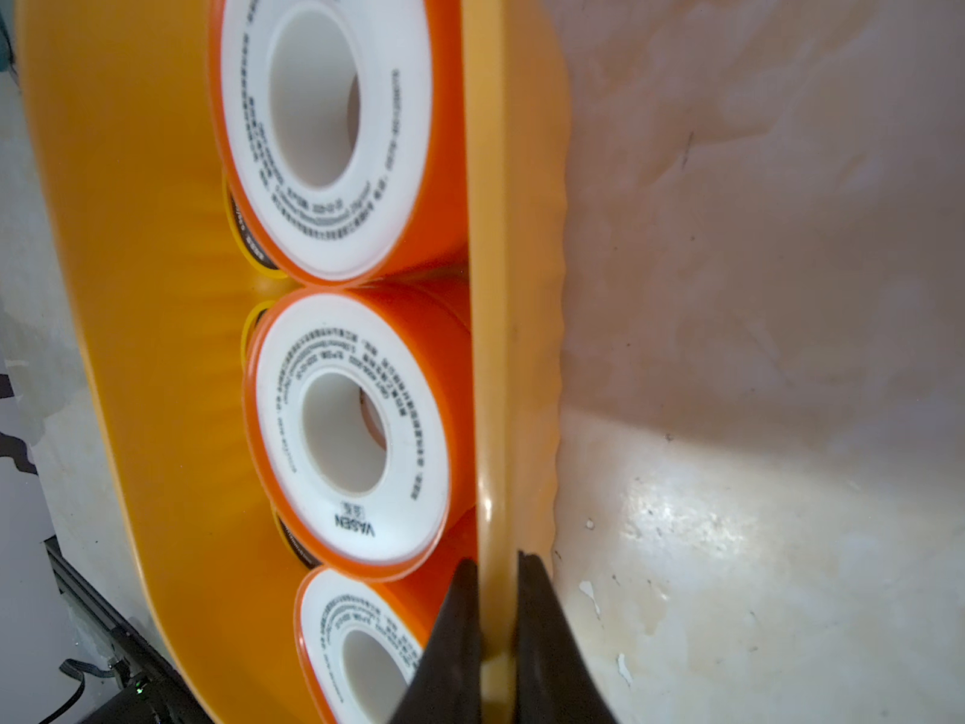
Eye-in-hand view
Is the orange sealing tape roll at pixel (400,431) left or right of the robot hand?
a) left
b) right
a
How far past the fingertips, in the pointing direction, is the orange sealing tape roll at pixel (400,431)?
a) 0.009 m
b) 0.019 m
b
